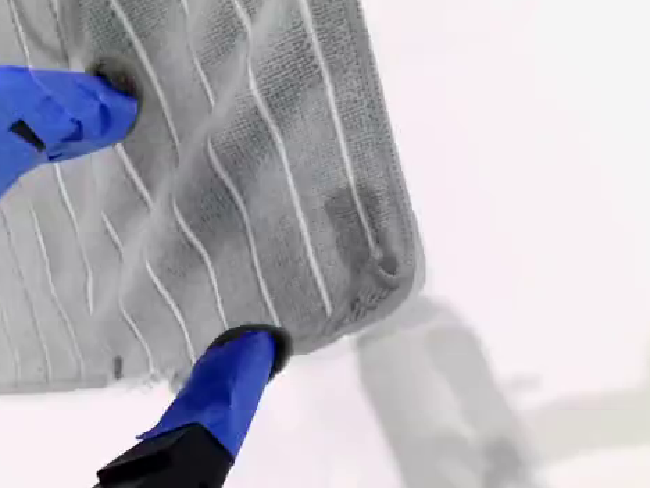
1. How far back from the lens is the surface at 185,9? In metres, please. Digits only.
0.211
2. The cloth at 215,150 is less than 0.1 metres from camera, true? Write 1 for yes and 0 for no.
0
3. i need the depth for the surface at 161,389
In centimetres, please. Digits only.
25.7
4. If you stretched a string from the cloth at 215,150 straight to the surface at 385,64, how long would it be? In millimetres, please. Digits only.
62
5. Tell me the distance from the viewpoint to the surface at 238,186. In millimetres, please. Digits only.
213
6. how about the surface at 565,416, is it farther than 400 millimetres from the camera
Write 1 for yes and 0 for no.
0
